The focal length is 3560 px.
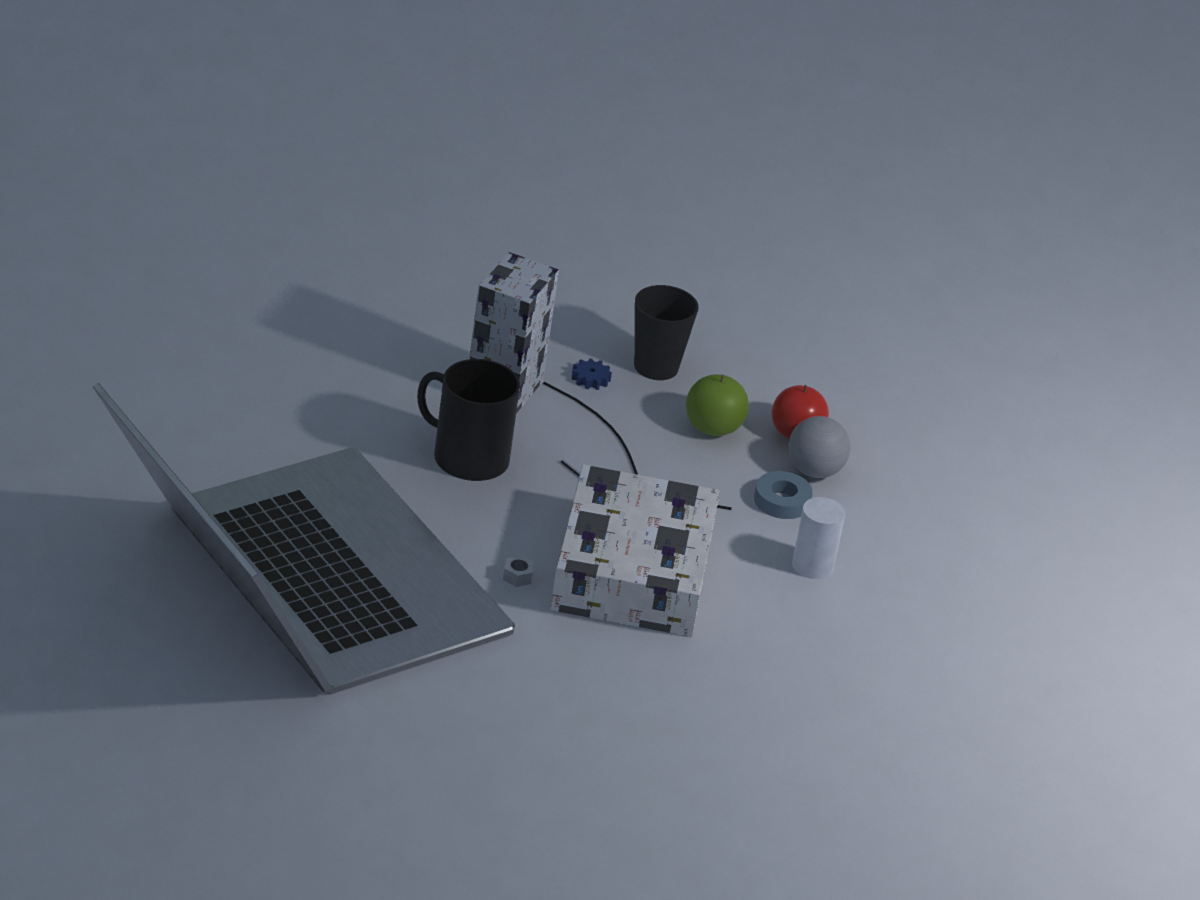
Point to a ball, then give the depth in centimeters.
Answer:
(819, 447), 417.5 centimeters

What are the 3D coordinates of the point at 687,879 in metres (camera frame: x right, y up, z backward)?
(0.090, -0.441, -3.650)

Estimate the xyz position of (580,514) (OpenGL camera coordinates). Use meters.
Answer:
(-0.022, -0.073, -4.010)

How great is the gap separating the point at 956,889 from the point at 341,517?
838 mm

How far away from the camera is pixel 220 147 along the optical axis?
4.63 metres

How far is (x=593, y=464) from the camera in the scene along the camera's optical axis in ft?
13.75

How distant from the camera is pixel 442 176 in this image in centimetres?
464.5

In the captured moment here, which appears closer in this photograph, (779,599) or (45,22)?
(779,599)

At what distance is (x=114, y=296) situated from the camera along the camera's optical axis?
434.0cm

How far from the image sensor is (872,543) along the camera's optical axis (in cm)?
413.6

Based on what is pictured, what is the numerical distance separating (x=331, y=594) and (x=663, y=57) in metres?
1.31

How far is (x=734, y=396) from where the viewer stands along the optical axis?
4.23 m

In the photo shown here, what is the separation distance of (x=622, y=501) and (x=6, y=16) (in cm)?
131.6

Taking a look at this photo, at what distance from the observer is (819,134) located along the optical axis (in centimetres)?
484.5

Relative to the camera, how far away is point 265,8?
16.171 ft

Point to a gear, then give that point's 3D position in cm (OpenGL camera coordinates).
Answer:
[591,374], at (-1.0, 9.2, -431.3)

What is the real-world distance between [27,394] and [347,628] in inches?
21.70

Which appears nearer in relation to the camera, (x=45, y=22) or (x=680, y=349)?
(x=680, y=349)

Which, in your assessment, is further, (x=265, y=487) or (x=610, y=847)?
(x=265, y=487)
